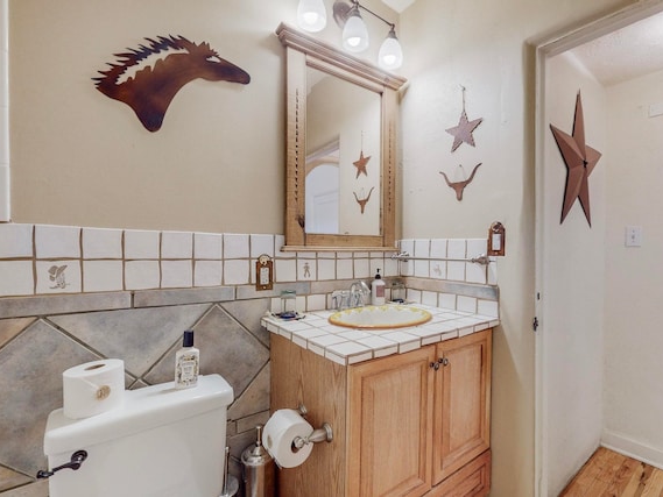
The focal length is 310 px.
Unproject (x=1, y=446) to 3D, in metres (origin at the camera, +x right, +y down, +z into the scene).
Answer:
(-0.88, 0.53, 0.84)

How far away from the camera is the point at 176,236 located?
109cm

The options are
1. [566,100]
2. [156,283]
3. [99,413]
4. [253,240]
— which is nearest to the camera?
[99,413]

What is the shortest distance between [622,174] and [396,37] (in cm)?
154

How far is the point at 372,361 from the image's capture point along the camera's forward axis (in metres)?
0.91

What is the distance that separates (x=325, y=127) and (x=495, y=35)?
83 cm

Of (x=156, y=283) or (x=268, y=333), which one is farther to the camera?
(x=268, y=333)

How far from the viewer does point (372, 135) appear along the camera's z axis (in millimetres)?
1653

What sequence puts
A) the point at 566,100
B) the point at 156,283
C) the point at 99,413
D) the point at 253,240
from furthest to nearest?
the point at 566,100, the point at 253,240, the point at 156,283, the point at 99,413

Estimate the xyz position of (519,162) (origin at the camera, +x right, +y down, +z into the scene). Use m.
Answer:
(0.76, -0.35, 1.26)

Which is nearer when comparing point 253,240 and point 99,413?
point 99,413

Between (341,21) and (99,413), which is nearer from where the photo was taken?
(99,413)

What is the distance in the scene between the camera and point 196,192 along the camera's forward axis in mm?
1137

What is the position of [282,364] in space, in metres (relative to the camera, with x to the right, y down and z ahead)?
(-0.19, 0.44, 1.19)

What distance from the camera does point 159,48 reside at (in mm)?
1064

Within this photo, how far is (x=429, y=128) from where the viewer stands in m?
1.60

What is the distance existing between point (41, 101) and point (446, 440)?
5.58 feet

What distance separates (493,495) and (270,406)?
103 cm

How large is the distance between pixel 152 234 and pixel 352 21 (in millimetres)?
1252

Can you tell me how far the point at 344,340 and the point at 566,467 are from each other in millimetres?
1477

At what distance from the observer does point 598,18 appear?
1.10m

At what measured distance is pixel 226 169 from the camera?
1.20 meters

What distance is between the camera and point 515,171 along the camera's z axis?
1.27m
